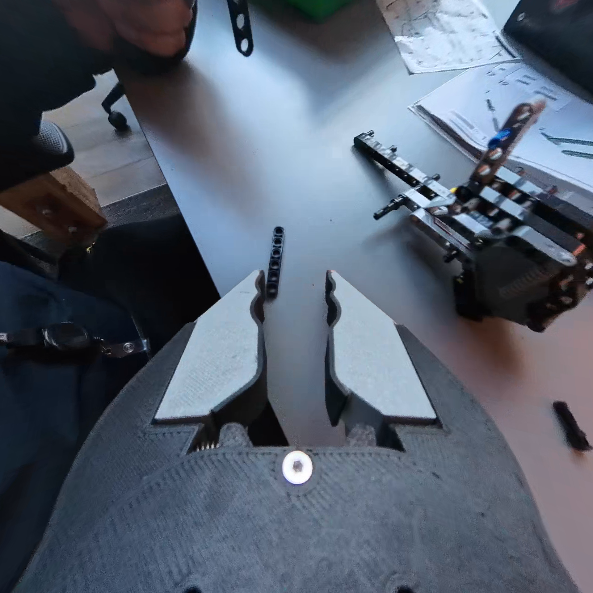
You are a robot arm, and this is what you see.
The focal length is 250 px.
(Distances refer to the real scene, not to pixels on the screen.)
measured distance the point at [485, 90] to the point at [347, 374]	290mm
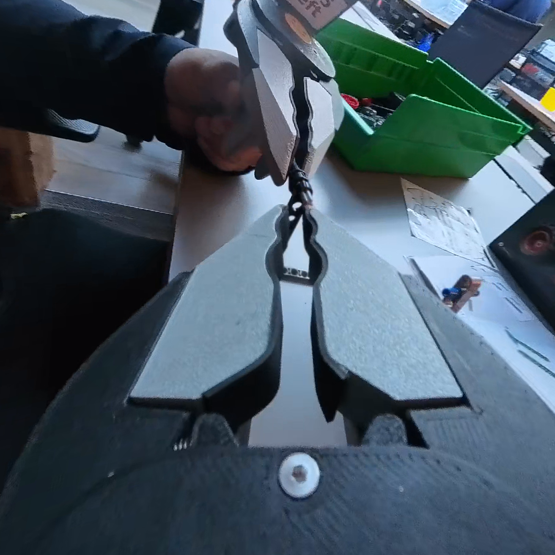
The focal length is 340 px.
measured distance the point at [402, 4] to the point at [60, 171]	4002mm
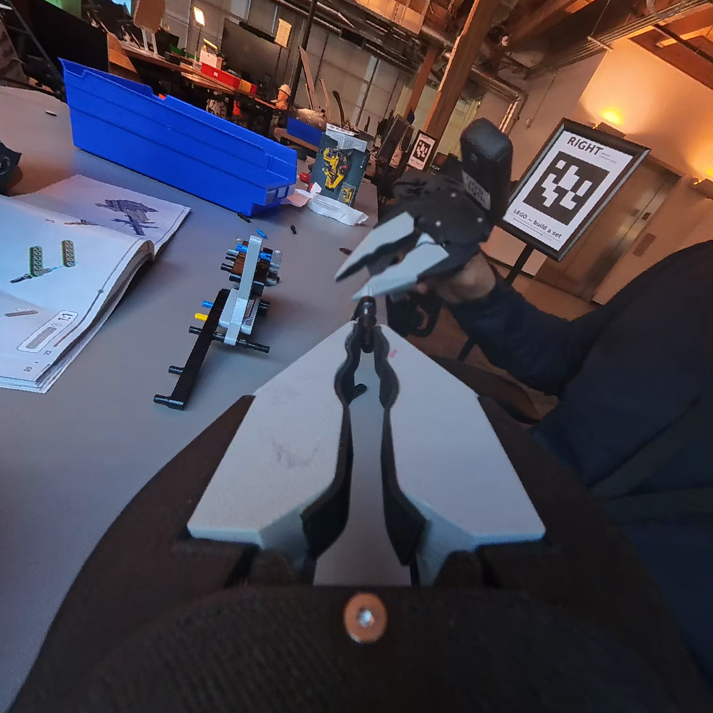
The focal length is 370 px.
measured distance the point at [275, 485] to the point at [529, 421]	570mm
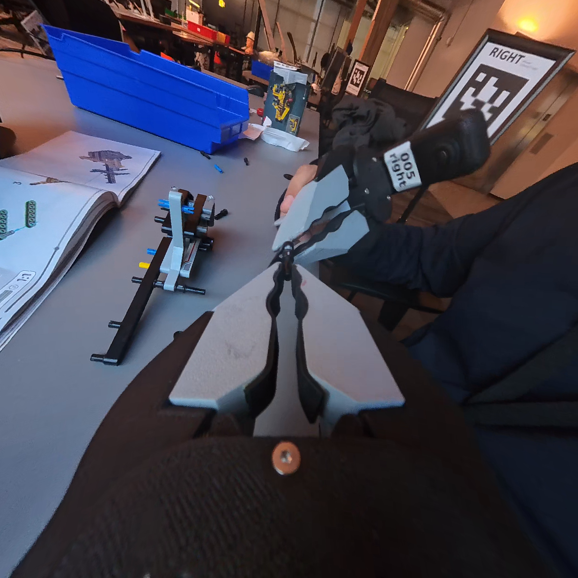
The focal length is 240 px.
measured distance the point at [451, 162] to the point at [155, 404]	246mm
